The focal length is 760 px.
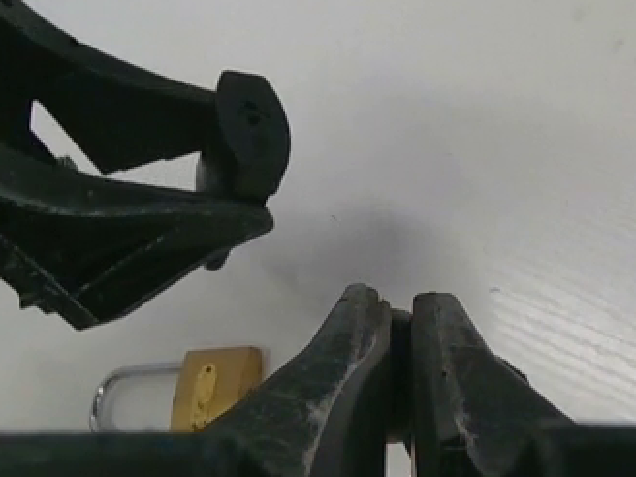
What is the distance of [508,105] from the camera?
0.383 metres

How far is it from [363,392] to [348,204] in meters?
0.329

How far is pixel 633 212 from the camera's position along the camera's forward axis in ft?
1.071

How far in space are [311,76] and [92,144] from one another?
0.549ft

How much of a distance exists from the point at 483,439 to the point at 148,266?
0.811ft

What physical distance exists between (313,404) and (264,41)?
0.446 m

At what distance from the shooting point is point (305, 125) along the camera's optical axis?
0.458m

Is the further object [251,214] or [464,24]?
[464,24]

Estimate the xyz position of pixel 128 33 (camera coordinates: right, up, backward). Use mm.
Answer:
(-142, 156, -595)

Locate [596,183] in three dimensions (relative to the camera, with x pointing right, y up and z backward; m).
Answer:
(0.130, 0.026, -0.341)

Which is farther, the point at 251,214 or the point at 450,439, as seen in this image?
the point at 251,214

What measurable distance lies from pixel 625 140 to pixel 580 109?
2.9 cm

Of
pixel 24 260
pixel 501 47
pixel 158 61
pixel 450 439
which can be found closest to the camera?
pixel 450 439

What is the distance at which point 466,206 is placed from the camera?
37.6 centimetres

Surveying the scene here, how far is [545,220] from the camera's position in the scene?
349 millimetres

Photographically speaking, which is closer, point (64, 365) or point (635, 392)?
point (635, 392)

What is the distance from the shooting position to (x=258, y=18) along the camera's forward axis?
0.518 m

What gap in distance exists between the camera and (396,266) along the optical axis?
387 mm

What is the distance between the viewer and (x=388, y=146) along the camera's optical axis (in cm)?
41.7

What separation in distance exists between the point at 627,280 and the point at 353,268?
0.142 metres

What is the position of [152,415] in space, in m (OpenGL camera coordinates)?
(-0.091, -0.099, -0.443)

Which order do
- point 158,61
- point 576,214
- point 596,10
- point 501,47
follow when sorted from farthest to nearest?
1. point 158,61
2. point 501,47
3. point 596,10
4. point 576,214

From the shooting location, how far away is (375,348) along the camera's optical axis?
10.6cm
